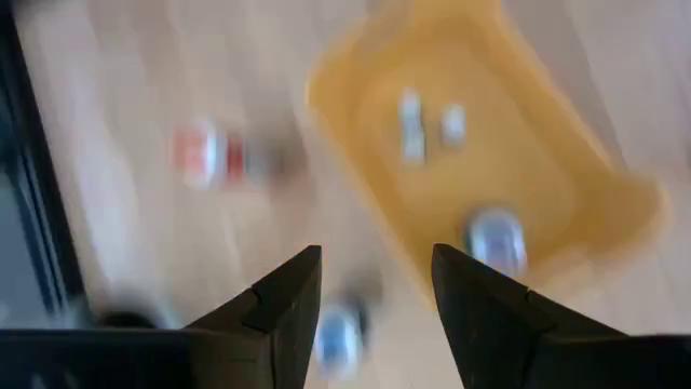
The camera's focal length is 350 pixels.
**Please report how much more distance separates the camera from point column 24, row 304 than from point column 311, row 65. In cm, please. Return JSON.**
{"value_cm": 4.8}

**Which object has the greater depth, point column 381, row 171 or point column 32, row 208? Return JSON.**
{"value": "point column 32, row 208"}

**Estimate how far point column 270, row 55 lies from point column 647, row 27 in the physical scene. In cm, please. Return JSON.**
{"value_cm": 30.3}

**Estimate the camera's range to point column 647, row 27. In cm, please. Return JSON.**
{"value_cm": 25.8}

**Distance of point column 5, row 293 from the lens? In cm, please. Return JSON.**
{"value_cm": 36.9}

